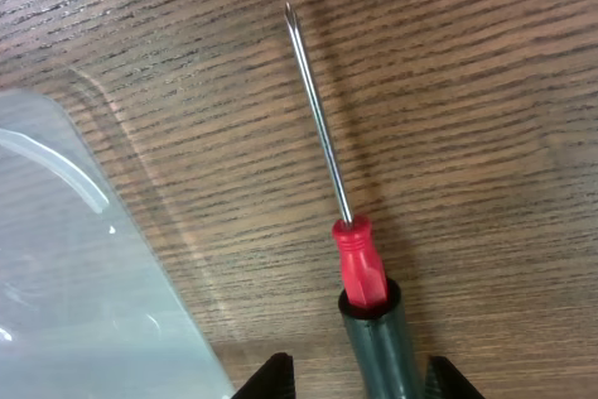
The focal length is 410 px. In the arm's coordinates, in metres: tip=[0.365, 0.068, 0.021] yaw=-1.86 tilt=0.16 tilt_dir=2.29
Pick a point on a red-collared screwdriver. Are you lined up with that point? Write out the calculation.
Red-collared screwdriver: at (362, 264)
Spot straight below the gripper: (365, 322)
Gap right in the picture ≈ -0.001 m
Gap up in the picture ≈ 0.015 m
Picture right, in the arm's axes = (cos(yaw), sin(yaw)) = (cos(-1.86), sin(-1.86)) = (-0.285, -0.958)
Picture up, in the arm's axes = (-sin(yaw), cos(yaw)) = (0.958, -0.285)
Move = gap right × picture right + gap up × picture up = -0.001 × (-0.285, -0.958) + 0.015 × (0.958, -0.285) = (0.015, -0.003) m
Target = tip + move = (0.365, 0.068) + (0.015, -0.003) = (0.380, 0.065) m
Distance to move = √(0.015² + (-0.003)²) = 0.015 m
Lined up (within 0.02 m)? 0.015 < 0.02, so yes
